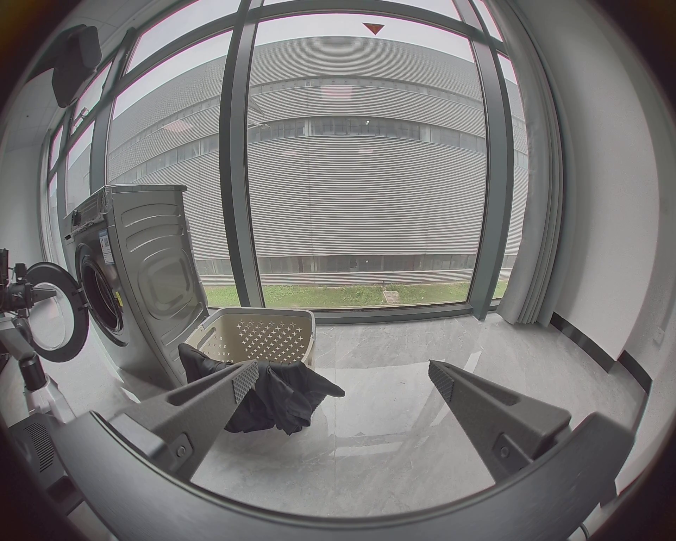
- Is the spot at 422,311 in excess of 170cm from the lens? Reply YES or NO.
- NO.
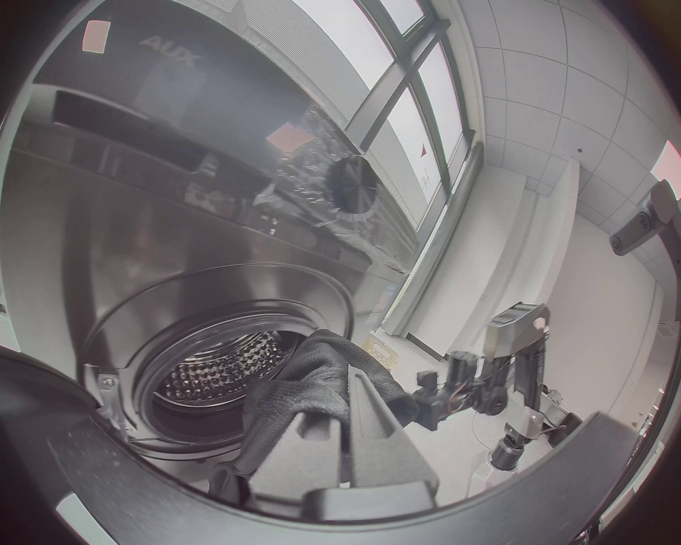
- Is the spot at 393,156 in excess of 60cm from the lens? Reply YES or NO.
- YES.
